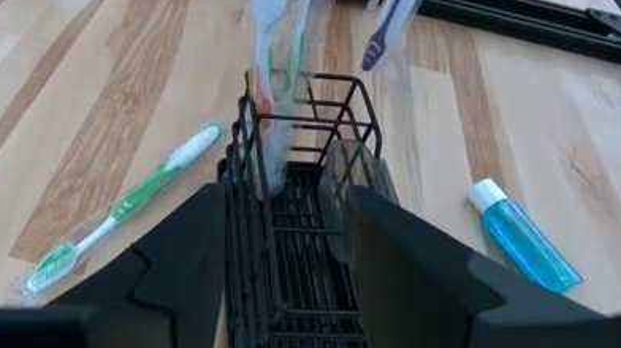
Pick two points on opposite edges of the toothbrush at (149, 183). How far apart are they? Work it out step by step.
Actual span ≈ 17.8 cm
Endpoints: (27, 290), (219, 122)
Span in pixels = sqrt((219 - 27)^2 + (290 - 122)^2) = 255 px
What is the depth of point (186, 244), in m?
0.076
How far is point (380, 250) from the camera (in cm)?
8.3
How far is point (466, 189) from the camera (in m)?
0.409
